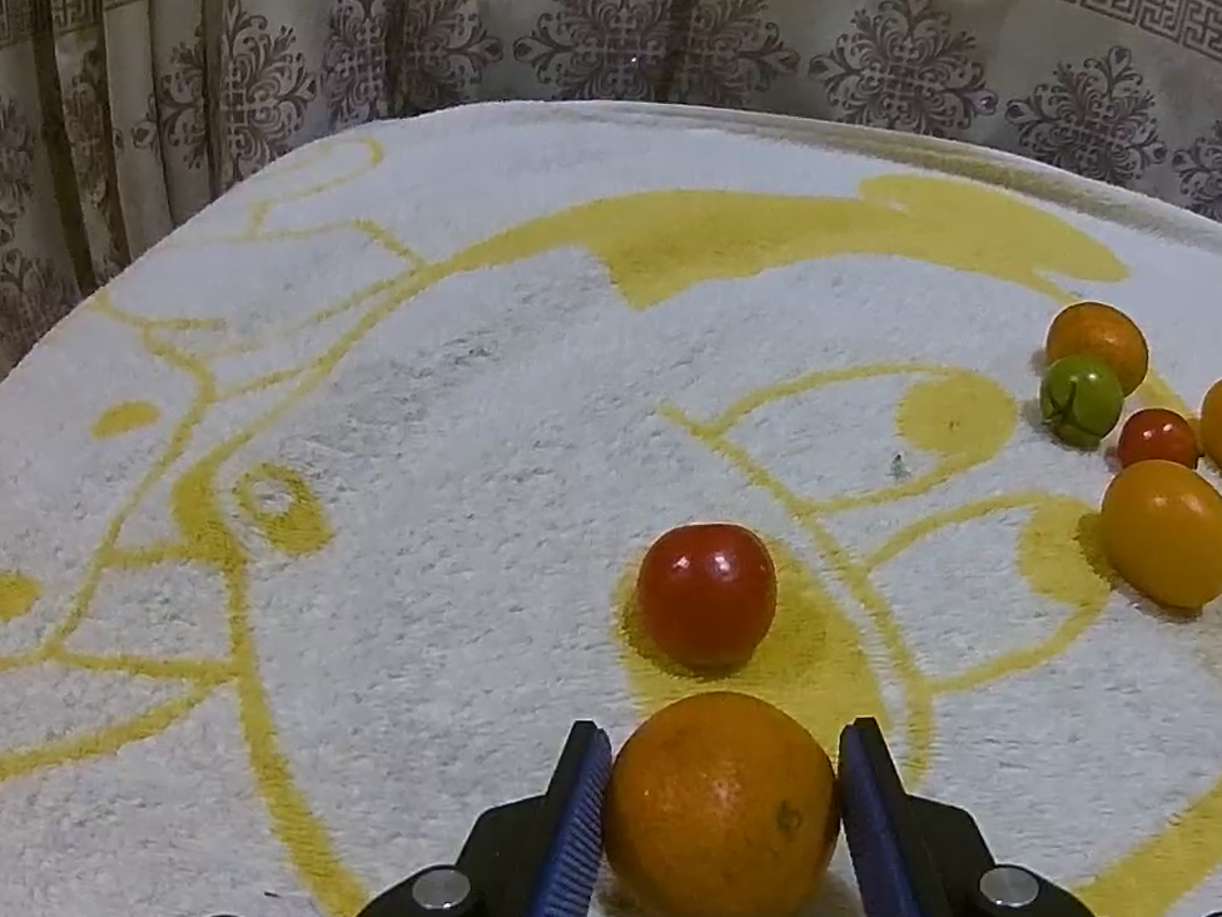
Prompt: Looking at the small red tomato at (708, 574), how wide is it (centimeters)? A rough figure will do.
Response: 3

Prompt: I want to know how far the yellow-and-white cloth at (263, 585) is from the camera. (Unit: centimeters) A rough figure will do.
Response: 15

